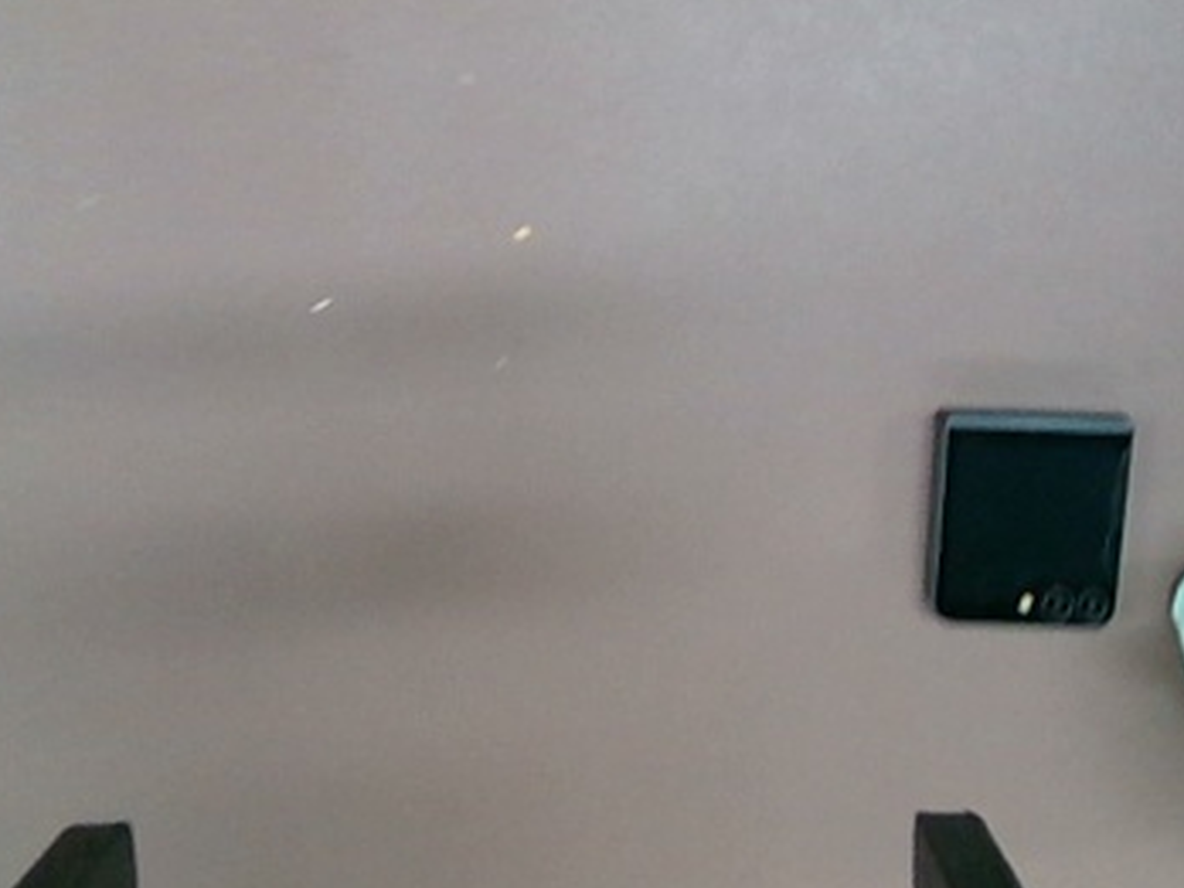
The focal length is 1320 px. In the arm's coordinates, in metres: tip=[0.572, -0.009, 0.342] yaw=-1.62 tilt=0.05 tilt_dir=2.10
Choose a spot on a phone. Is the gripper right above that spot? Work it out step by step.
Phone: at (1025, 478)
Where the gripper would land: (617, 387)
Offset right in the image ≈ 0.155 m
Offset up in the image ≈ -0.035 m
Image right, in the arm's axes = (cos(yaw), sin(yaw)) = (cos(-1.62), sin(-1.62)) = (-0.049, -0.999)
Image up, in the arm's axes = (-sin(yaw), cos(yaw)) = (0.999, -0.049)
Move = offset right · image right + offset up · image up = 0.155 · (-0.049, -0.999) + (-0.035) · (0.999, -0.049) = (-0.043, -0.153) m
Target = tip + move = (0.572, -0.009) + (-0.043, -0.153) = (0.529, -0.162) m
Length of the move = √((-0.043)² + (-0.153)²) = 0.159 m
Lined up (within 0.02 m)? 0.159 ≥ 0.02, so no
